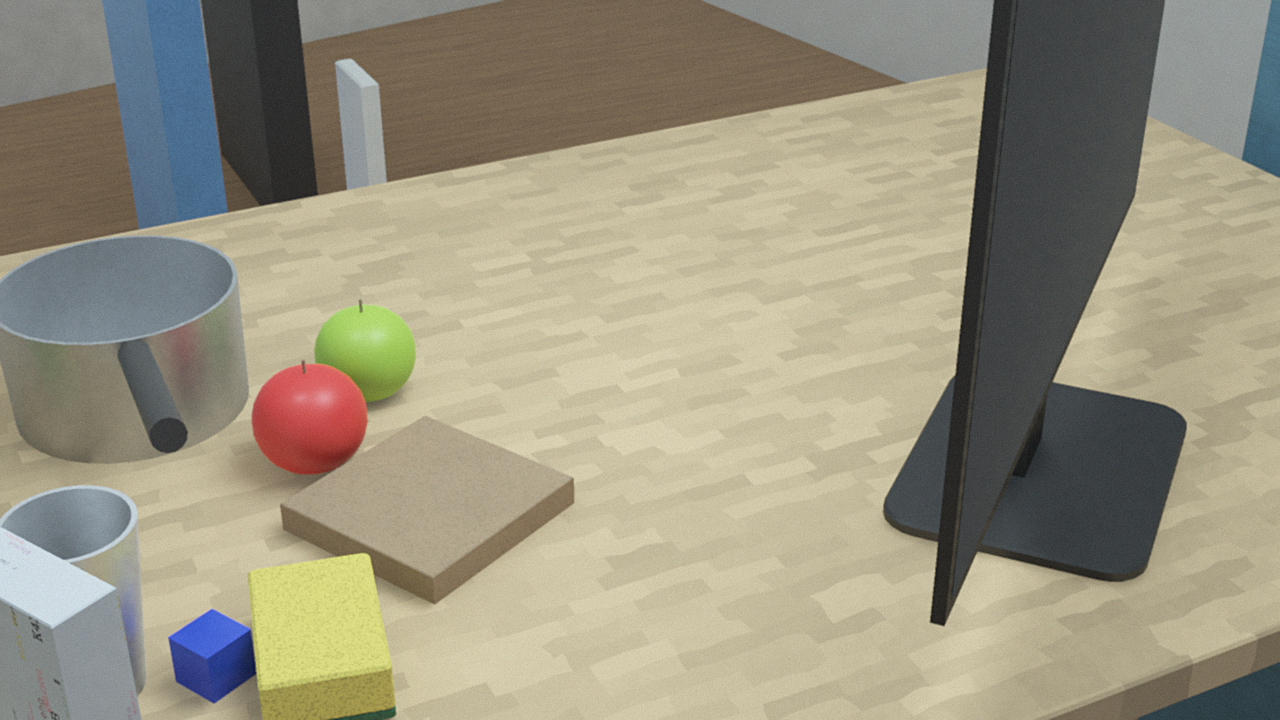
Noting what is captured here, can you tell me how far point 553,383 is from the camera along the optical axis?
1.257 metres

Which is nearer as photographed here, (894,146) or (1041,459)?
(1041,459)

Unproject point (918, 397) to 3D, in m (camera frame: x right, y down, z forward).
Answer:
(0.204, 0.028, 1.238)

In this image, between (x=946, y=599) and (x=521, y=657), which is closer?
(x=946, y=599)

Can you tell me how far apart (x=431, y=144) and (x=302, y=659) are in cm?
334.2

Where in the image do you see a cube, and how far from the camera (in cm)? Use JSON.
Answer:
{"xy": [212, 655], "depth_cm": 93.3}

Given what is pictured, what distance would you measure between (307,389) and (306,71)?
368.2 cm

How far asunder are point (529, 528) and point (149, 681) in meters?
0.252

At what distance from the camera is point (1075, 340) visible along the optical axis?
1.313 metres

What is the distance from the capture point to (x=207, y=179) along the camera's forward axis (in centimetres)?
302.7

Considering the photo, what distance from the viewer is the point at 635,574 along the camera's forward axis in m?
1.050

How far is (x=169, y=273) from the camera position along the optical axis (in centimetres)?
127.1

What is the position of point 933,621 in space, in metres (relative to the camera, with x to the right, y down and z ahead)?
(0.152, 0.135, 0.871)

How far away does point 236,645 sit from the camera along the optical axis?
0.947 metres

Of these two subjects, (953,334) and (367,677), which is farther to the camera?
(953,334)

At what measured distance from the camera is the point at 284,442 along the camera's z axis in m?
1.110

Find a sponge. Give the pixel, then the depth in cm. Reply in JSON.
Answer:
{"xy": [321, 641], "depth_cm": 93.5}

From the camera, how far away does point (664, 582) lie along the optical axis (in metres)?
1.043

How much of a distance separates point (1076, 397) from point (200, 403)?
622 millimetres
